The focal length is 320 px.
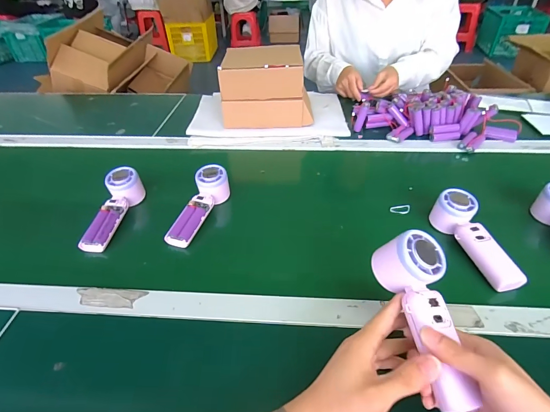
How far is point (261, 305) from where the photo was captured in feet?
1.456

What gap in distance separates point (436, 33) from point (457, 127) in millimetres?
417

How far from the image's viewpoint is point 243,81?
73.3 cm

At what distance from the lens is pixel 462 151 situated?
28.16 inches

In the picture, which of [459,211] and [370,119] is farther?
[370,119]

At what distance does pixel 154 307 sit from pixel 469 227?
0.471 metres

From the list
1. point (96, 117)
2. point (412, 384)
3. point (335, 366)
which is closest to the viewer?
point (412, 384)

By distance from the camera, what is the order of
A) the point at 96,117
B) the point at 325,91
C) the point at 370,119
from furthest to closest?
the point at 325,91 → the point at 96,117 → the point at 370,119

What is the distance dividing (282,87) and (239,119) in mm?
128

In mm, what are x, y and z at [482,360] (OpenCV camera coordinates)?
(170, 128, 268)

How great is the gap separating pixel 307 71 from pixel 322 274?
0.696 metres

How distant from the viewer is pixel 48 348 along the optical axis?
420 mm

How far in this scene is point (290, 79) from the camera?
0.736 metres

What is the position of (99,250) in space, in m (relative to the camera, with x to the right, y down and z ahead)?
(-0.278, 0.070, 0.510)

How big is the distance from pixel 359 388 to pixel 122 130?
0.806 m

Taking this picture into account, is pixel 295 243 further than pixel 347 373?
Yes

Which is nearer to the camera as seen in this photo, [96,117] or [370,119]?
[370,119]

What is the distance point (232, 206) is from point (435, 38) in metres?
0.796

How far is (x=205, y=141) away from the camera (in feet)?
2.533

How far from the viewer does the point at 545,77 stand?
1123 mm

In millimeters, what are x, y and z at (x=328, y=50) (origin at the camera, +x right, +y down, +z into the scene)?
(178, -518, 1082)

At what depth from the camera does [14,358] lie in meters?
0.394

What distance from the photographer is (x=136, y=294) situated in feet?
1.480
